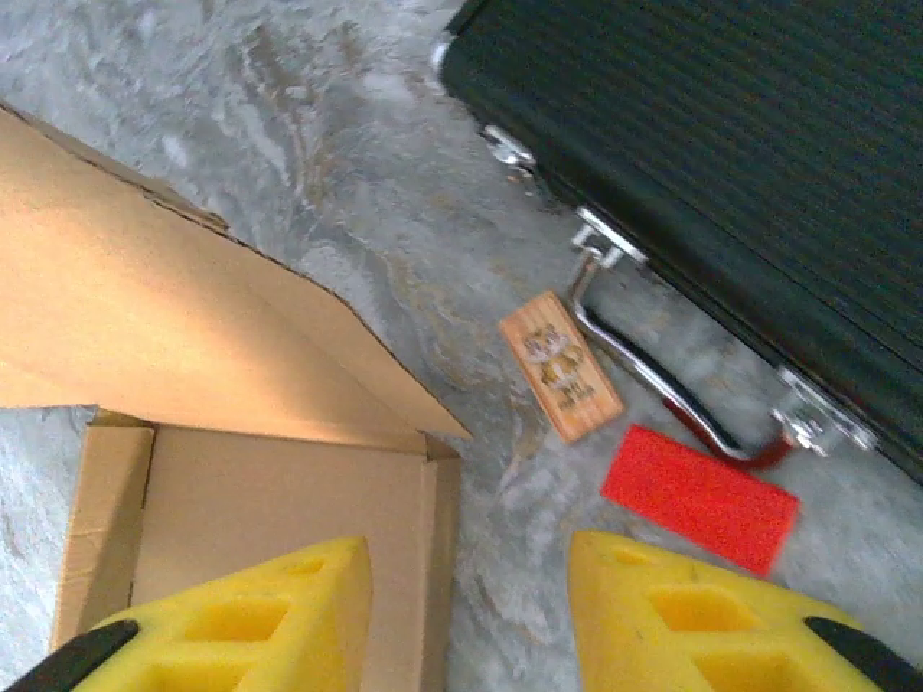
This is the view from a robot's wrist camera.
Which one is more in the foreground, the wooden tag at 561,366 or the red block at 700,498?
the red block
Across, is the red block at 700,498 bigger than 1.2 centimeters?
yep
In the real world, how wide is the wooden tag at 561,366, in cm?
~2.9 centimeters
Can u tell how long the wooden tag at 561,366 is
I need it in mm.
~60 millimeters
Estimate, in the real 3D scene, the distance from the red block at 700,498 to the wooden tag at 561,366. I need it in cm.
~7.2 centimeters
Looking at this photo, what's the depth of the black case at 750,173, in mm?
~170 millimeters
